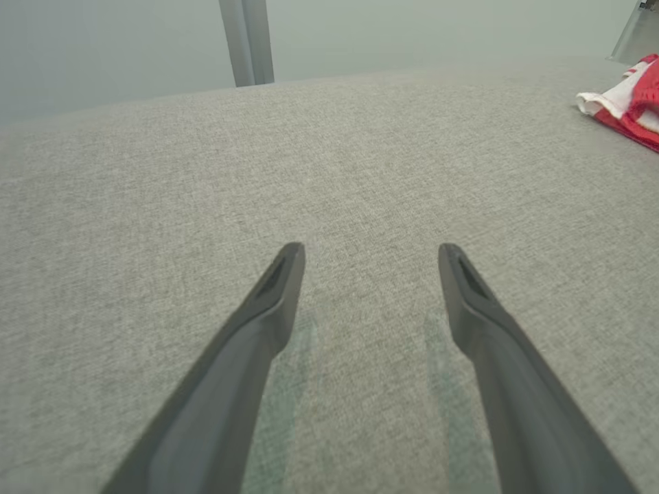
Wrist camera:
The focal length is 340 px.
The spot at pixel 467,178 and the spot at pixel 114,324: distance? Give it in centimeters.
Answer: 17.8
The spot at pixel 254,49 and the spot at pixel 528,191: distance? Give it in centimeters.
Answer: 54.1
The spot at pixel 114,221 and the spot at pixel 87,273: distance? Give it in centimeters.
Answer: 3.1
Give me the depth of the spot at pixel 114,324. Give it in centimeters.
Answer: 12.7
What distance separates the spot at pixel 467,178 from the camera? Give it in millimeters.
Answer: 182
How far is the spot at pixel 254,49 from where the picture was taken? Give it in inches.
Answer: 21.9
